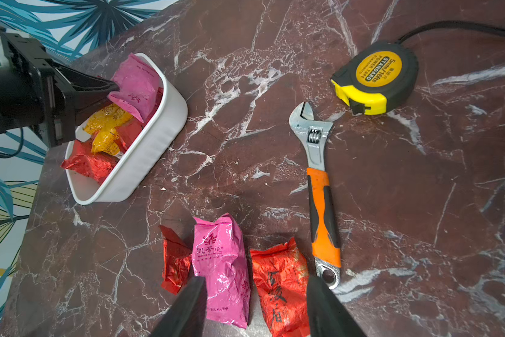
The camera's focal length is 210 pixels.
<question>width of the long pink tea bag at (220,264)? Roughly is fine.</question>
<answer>Close to 0.06 m.</answer>
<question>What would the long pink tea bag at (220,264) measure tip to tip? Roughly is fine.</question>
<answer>Maybe 0.11 m.</answer>
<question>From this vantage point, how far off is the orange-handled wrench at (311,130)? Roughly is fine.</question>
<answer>About 0.26 m from the camera.</answer>
